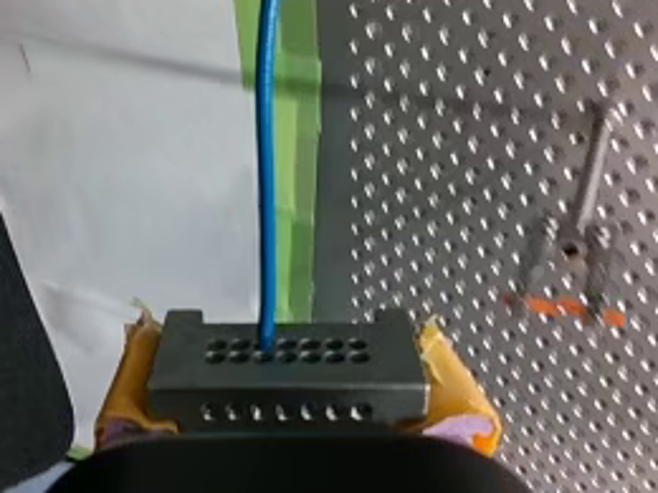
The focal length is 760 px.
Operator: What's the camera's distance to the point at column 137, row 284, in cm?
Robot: It's about 61.3 cm away.
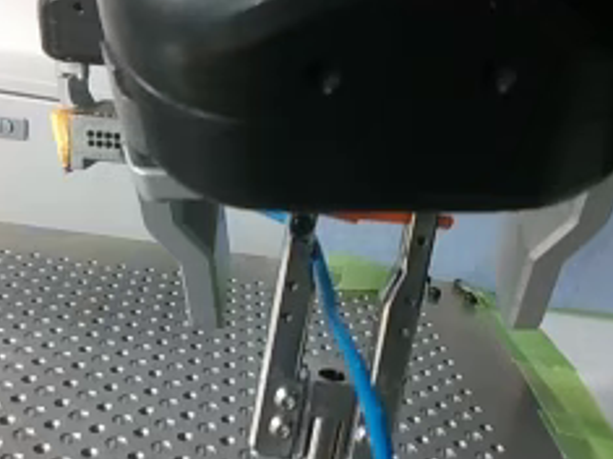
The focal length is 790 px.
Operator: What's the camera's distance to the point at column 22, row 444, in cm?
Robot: It's about 34.0 cm away.
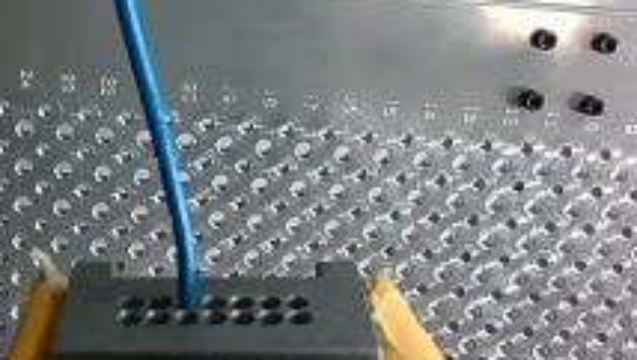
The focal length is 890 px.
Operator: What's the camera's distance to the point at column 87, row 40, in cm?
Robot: It's about 42.1 cm away.
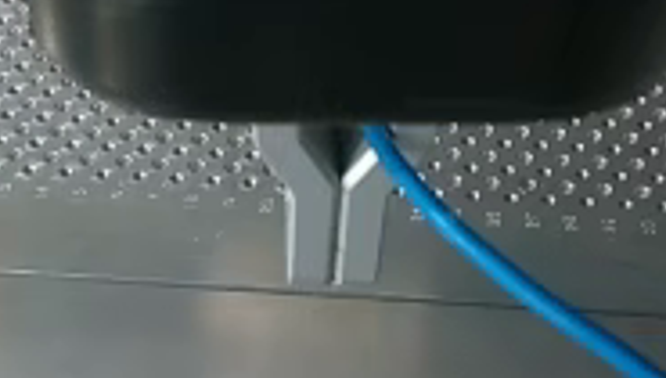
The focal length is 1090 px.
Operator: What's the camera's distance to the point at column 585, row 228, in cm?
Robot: It's about 58.2 cm away.
